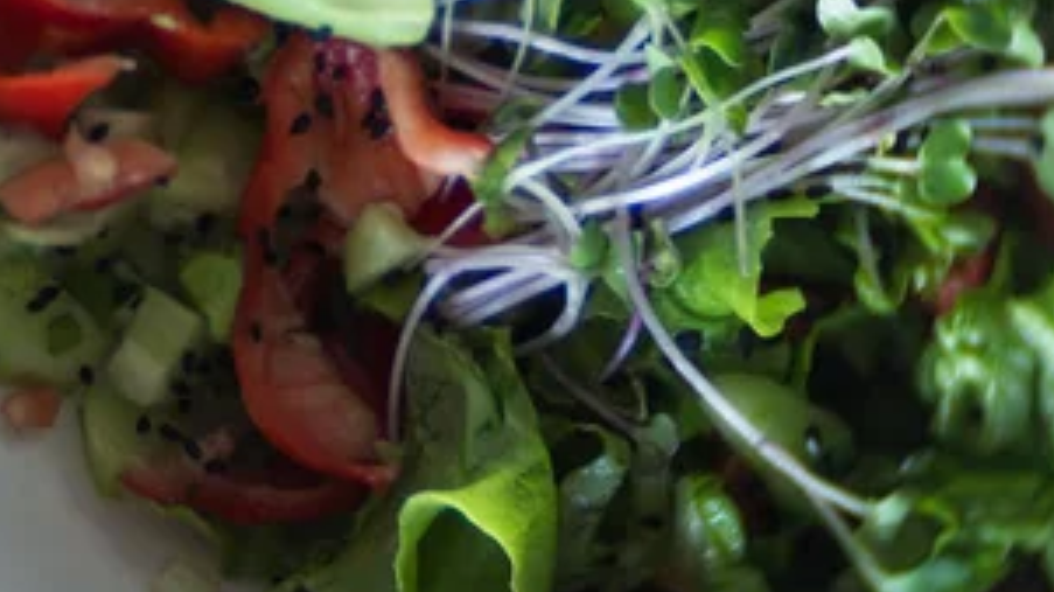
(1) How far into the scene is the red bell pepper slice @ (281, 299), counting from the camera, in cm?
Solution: 37.5 cm
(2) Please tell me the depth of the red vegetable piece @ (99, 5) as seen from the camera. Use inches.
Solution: 14.4 in
